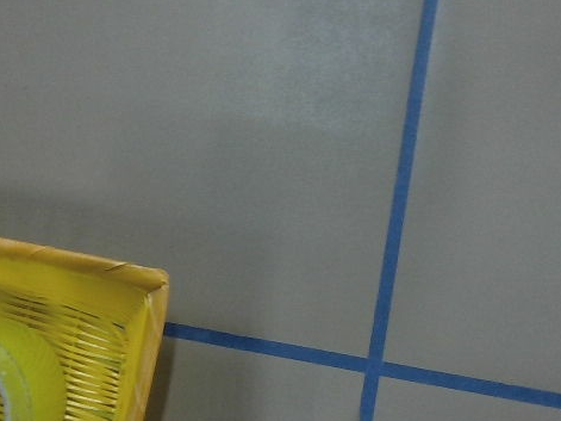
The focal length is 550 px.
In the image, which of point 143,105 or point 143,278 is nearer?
point 143,278

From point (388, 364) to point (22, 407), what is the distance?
9.13 inches

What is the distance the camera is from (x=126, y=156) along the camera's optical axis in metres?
0.391

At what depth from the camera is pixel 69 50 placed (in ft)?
1.320

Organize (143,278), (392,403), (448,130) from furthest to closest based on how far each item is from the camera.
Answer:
(448,130) > (392,403) > (143,278)

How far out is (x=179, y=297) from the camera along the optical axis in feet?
1.233

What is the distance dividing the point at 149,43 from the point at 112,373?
0.767ft

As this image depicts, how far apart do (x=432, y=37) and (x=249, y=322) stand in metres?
0.238

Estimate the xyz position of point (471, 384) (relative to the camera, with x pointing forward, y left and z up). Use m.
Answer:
(0.366, -0.127, -0.116)

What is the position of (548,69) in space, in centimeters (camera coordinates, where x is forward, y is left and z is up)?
(39.3, -18.7, 9.8)

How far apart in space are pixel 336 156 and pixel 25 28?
0.247 m

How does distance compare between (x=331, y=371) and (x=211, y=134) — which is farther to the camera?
(x=211, y=134)

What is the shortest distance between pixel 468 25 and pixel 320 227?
0.582ft

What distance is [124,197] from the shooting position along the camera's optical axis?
387 mm

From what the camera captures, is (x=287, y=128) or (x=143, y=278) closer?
(x=143, y=278)

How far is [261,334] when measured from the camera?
14.63 inches

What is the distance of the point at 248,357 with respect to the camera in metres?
0.369

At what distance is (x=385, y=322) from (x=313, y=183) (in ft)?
0.351

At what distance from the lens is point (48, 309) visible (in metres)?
0.367

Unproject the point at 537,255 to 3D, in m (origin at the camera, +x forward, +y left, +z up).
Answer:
(0.377, -0.174, -0.031)

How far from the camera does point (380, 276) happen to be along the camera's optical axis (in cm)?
37.6

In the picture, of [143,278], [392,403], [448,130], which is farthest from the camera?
[448,130]

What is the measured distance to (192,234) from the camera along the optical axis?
0.382 meters
